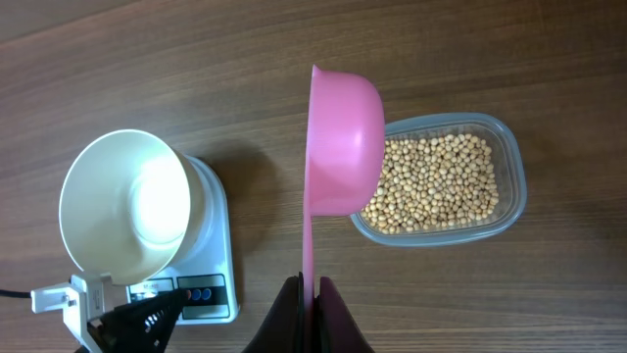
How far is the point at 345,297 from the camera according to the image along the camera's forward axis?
1.227 ft

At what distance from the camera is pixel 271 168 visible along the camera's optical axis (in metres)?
0.413

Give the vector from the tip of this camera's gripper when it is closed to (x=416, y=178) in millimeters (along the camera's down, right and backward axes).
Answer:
(-32, 108, -227)

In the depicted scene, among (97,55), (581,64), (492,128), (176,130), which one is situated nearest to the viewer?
(492,128)

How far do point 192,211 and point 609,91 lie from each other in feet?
1.504

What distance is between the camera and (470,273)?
1.137 ft

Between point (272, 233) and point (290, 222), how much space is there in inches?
1.08

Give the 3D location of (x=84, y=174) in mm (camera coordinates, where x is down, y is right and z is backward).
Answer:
(-2, -263, -367)

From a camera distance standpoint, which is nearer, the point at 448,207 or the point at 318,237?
the point at 448,207

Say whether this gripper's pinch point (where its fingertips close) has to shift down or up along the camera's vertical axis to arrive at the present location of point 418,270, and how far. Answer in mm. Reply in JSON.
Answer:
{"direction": "down", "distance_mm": 72}

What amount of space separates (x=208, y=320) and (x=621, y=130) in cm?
51.1

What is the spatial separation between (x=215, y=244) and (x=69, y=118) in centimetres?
33.6

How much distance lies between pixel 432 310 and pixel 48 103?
0.644m

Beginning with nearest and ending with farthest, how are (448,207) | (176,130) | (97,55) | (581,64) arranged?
(448,207) → (581,64) → (176,130) → (97,55)

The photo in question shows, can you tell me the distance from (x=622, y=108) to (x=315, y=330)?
0.430 meters

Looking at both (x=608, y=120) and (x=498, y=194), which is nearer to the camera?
(x=498, y=194)

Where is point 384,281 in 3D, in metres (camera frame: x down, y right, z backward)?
(0.122, 0.086, -0.366)

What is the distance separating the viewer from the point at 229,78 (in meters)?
0.442

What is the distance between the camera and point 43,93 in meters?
0.519

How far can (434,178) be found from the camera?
1.063 ft

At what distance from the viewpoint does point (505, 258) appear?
0.341 metres

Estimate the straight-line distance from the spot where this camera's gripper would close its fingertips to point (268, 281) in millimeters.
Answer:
322

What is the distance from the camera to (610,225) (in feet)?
1.058

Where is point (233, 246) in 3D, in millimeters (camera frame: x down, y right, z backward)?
(92, -99, -412)

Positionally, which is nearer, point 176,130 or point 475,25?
point 475,25

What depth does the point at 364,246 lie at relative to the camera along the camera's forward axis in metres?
0.375

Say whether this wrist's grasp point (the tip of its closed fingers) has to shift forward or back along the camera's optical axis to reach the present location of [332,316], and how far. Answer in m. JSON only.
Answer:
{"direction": "back", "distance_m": 0.027}
